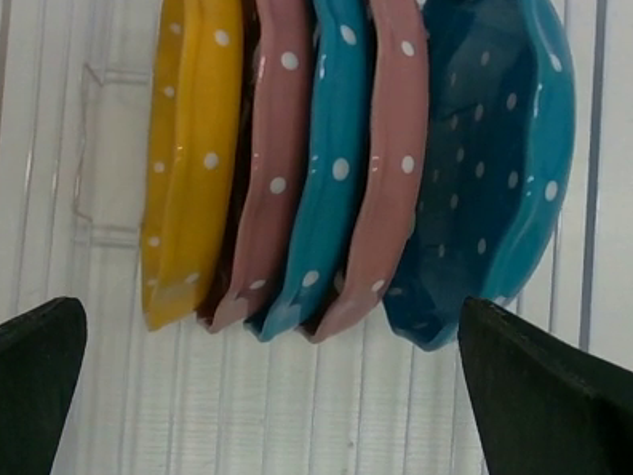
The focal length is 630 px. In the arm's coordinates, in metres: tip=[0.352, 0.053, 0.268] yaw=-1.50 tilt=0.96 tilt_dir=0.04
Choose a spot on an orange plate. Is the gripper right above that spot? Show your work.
Orange plate: pixel (191, 138)
Going straight down, the gripper lands at: (269, 302)
Gap right in the image ≈ -0.028 m
Gap up in the image ≈ 0.059 m
Image right, in the arm's axes = (cos(yaw), sin(yaw)) = (cos(-1.50), sin(-1.50)) = (0.071, -0.997)
Image up, in the arm's axes = (-sin(yaw), cos(yaw)) = (0.997, 0.071)
Move = gap right * image right + gap up * image up = -0.028 * (0.071, -0.997) + 0.059 * (0.997, 0.071) = (0.057, 0.032) m
New position = tip + move = (0.352, 0.053) + (0.057, 0.032) = (0.409, 0.085) m
Distance to move = sqrt(0.057^2 + 0.032^2) = 0.065 m
Lined up (within 0.02 m)? 0.065 >= 0.02, so no
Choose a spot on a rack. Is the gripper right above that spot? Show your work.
Rack: pixel (590, 90)
Going straight down, the gripper lands at: (269, 302)
Gap right in the image ≈ 0.220 m
Gap up in the image ≈ 0.141 m
Image right, in the arm's axes = (cos(yaw), sin(yaw)) = (cos(-1.50), sin(-1.50)) = (0.071, -0.997)
Image up, in the arm's axes = (-sin(yaw), cos(yaw)) = (0.997, 0.071)
Move = gap right * image right + gap up * image up = 0.220 * (0.071, -0.997) + 0.141 * (0.997, 0.071) = (0.156, -0.209) m
New position = tip + move = (0.352, 0.053) + (0.156, -0.209) = (0.508, -0.156) m
Distance to move = sqrt(0.156^2 + (-0.209)^2) = 0.261 m
Lined up (within 0.02 m)? 0.261 >= 0.02, so no
